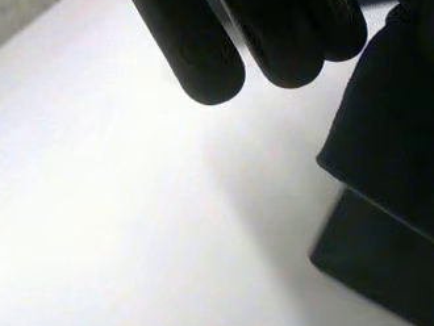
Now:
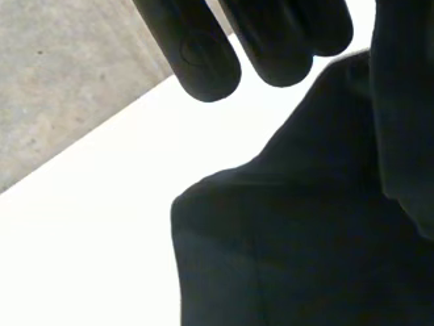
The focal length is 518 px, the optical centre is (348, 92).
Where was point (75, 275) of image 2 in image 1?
[87, 68]
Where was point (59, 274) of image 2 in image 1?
[74, 68]
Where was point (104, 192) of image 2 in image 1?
[108, 10]
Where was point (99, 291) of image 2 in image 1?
[106, 78]
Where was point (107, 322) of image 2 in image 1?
[113, 96]
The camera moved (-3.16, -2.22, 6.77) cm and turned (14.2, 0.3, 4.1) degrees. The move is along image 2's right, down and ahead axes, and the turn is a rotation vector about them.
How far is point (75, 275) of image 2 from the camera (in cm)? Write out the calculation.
Same point in image 1: (87, 68)
Lens distortion: small
With the camera's turn undone = (87, 68) rotated by (-14.2, -0.3, -4.1) degrees = (81, 217)
Shift in y = 217 − 275 = -58 px
Pixels from centre = 217 − 92 = 125 px
Depth = (focal length × move down − pixels from centre × move ahead) ÷ shift = (518 × (-2.22) − 125 × 6.77) ÷ (-58) = (-1149.96 − 846.25) ÷ (-58) = -1996.21 ÷ (-58) = 34.4 cm
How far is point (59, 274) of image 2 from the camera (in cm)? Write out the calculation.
Same point in image 1: (74, 68)
Lens distortion: small
With the camera's turn undone = (74, 68) rotated by (-14.2, -0.3, -4.1) degrees = (67, 218)
Shift in y = 218 − 274 = -56 px
Pixels from centre = 218 − 92 = 126 px
Depth = (focal length × move down − pixels from centre × move ahead) ÷ shift = (518 × (-2.22) − 126 × 6.77) ÷ (-56) = (-1149.96 − 853.02) ÷ (-56) = -2002.98 ÷ (-56) = 35.8 cm
